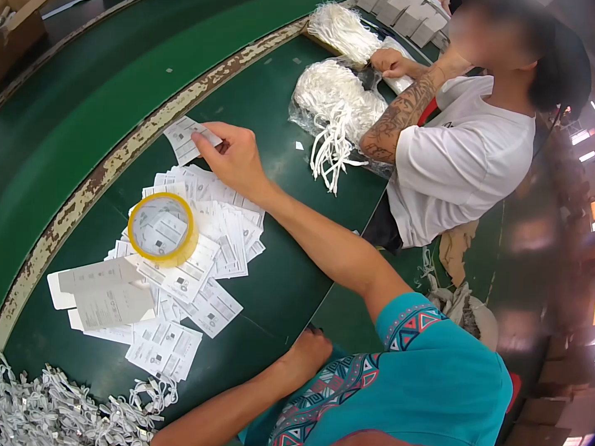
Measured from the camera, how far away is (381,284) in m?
0.393

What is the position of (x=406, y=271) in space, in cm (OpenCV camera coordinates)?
(62.1, 28.0, 134.3)

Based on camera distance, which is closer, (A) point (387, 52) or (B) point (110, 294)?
(B) point (110, 294)

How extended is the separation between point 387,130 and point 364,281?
27.4 cm

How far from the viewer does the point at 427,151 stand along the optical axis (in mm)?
415

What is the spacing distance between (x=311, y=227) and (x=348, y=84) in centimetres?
37.9

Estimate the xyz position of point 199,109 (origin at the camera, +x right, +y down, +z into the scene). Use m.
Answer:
(-0.178, -0.208, 0.411)

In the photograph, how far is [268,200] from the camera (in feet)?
1.217

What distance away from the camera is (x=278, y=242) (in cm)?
41.7

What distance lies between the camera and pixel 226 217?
1.238ft

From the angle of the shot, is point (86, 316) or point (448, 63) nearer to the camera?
point (86, 316)

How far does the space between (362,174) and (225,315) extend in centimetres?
37.0

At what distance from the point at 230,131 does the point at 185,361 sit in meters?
0.351

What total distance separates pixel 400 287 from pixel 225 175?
32.9cm

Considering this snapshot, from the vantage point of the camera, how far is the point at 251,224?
395 mm

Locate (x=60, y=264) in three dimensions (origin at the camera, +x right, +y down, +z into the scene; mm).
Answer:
(-364, 73, 266)

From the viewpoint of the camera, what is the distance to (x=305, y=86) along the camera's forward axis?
1.556 ft

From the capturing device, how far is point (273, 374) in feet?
1.110

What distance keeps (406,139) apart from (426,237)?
35.5cm

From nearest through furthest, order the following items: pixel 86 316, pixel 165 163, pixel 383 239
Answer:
pixel 86 316 → pixel 165 163 → pixel 383 239

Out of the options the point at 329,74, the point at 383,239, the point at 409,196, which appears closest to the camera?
the point at 329,74

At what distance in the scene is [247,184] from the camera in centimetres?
35.5

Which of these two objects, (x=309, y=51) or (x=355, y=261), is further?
(x=309, y=51)
